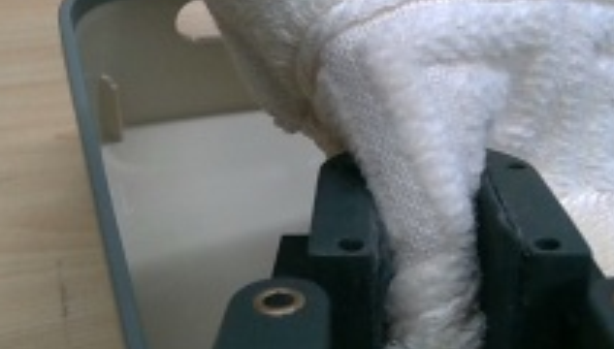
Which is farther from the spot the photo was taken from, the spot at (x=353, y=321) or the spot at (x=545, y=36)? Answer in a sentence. The spot at (x=545, y=36) is further.
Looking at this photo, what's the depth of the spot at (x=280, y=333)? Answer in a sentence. Its depth is about 6.6 cm.
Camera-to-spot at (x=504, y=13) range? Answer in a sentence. Its depth is about 10.5 cm.
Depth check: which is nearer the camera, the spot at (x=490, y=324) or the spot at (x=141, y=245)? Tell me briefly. Closer: the spot at (x=490, y=324)
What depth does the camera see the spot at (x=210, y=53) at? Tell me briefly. 33.5 cm.
